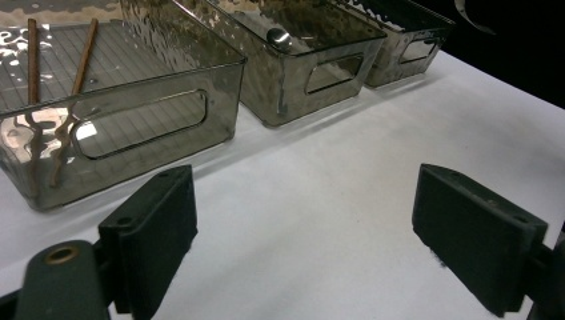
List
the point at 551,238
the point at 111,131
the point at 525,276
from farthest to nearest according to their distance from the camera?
the point at 551,238 > the point at 111,131 > the point at 525,276

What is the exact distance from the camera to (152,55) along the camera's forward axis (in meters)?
0.325

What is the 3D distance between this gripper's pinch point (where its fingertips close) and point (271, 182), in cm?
12.2

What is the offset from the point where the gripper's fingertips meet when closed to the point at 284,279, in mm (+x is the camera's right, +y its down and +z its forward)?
(-8, 67, 67)

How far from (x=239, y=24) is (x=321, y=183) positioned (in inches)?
6.04

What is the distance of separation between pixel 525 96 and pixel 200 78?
546 millimetres

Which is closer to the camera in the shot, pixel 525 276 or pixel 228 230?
pixel 525 276

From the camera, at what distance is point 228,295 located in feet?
0.548

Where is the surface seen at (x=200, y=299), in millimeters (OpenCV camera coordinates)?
(-46, 78, 163)

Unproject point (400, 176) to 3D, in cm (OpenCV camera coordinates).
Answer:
(11.1, 1.5, 27.1)

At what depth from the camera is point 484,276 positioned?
72 mm

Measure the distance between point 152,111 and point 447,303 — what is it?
10.65 inches

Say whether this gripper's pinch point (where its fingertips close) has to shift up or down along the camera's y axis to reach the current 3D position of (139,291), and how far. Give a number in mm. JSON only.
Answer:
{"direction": "down", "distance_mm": 22}

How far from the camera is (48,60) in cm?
28.1

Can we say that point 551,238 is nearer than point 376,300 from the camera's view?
No

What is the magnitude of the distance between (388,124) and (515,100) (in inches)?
11.21

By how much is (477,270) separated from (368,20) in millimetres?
332

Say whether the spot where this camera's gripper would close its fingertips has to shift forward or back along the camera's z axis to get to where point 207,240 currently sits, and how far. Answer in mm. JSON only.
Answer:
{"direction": "forward", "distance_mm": 74}

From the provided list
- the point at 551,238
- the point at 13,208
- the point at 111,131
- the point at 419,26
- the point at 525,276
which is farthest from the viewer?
the point at 419,26

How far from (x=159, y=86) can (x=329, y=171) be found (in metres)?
0.153

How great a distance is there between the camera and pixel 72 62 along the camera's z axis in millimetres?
286

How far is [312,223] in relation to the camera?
214 mm

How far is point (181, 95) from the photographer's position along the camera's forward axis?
0.187 m

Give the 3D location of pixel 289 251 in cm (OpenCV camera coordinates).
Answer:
(0.5, 6.1, 19.5)

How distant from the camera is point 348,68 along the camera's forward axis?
33.5cm

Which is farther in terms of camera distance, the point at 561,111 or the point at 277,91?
the point at 561,111

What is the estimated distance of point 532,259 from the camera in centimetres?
6.4
